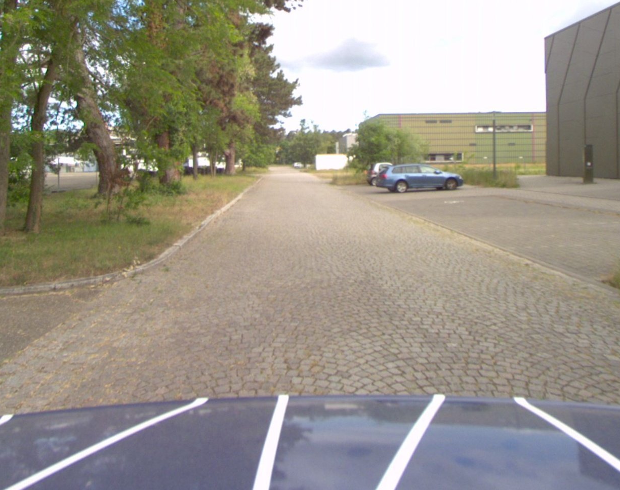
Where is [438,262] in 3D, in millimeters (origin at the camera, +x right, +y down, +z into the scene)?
(2122, 253, 8052)

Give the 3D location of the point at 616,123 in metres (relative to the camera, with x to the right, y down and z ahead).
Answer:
(17.27, -6.96, 26.34)

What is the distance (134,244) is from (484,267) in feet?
20.2

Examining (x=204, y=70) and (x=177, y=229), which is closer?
(x=177, y=229)

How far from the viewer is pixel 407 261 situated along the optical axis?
808 centimetres

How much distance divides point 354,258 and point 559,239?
526cm

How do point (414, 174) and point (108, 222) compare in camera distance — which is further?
point (414, 174)

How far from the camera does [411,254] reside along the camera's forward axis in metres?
8.73

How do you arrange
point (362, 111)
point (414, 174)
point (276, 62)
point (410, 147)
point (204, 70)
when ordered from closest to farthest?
point (204, 70) < point (414, 174) < point (362, 111) < point (276, 62) < point (410, 147)

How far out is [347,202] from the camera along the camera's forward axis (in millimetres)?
19311

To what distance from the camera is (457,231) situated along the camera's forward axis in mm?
11888

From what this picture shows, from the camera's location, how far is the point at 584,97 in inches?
1135

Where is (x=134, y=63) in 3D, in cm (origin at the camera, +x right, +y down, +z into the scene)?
(-248, -253, 602)

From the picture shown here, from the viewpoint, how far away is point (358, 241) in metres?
9.94

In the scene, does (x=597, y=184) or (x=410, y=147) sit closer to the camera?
(x=597, y=184)

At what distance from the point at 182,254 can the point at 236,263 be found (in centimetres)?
154

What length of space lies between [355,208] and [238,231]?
626 cm

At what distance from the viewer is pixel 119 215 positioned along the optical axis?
10.8m

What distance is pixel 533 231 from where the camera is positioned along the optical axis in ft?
38.2

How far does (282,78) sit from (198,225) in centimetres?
2788

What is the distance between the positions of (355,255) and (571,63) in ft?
95.6

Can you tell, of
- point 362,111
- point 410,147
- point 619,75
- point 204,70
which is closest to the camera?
point 204,70

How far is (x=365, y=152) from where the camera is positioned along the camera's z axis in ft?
113
